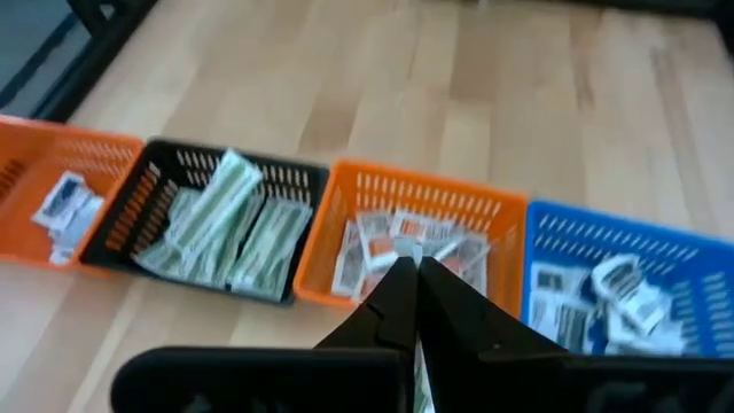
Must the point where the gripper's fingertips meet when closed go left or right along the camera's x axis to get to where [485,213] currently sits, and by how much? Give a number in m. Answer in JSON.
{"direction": "right", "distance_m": 0.083}

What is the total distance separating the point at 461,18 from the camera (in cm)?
46.3

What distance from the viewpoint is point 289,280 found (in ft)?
0.932

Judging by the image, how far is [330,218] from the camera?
28.1 cm

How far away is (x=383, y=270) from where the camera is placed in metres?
0.286

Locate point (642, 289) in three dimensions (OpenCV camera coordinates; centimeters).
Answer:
(21.2, 6.1, 28.6)

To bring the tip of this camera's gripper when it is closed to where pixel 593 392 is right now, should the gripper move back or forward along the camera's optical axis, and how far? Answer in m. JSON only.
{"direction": "back", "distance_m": 0.075}

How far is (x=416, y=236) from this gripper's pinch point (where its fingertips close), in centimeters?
19.4

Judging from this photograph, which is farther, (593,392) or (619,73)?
(619,73)

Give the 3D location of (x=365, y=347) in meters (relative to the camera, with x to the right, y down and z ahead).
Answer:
(-0.001, 0.021, 0.058)

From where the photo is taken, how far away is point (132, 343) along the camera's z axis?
10.73 inches

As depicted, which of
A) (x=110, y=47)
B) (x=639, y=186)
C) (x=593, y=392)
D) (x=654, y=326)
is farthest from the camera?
(x=110, y=47)

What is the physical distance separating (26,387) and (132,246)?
114mm

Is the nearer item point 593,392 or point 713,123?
point 593,392

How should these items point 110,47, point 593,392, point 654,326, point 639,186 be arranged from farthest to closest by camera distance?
point 110,47, point 639,186, point 654,326, point 593,392

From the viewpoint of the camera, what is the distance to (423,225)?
31.1cm

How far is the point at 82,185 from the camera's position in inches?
12.73

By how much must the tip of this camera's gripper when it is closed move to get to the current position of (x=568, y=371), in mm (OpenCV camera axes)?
(8, -4, -76)

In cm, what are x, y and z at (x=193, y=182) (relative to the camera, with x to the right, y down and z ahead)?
(-15.9, -2.5, 33.1)

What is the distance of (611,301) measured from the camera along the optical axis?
279 mm

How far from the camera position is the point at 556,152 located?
14.53 inches

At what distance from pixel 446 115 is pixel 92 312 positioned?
0.359 m

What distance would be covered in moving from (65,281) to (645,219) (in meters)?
0.497

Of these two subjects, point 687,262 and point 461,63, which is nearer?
point 687,262

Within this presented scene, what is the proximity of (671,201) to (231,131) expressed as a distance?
0.429 m

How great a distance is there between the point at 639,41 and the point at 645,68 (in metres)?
0.048
